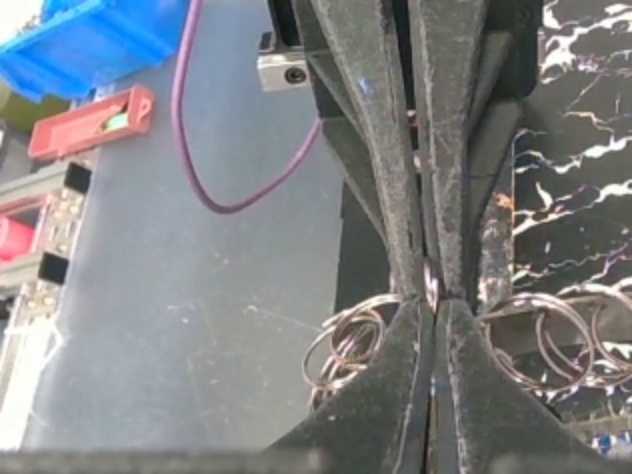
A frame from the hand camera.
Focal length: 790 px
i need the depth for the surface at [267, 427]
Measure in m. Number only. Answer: 0.620
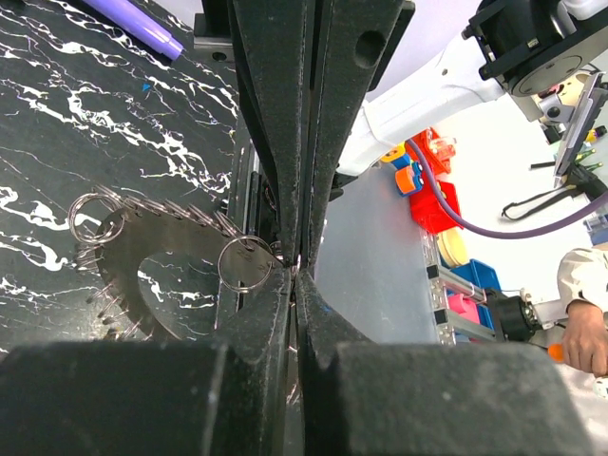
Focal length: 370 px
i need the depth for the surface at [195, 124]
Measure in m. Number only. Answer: 0.528
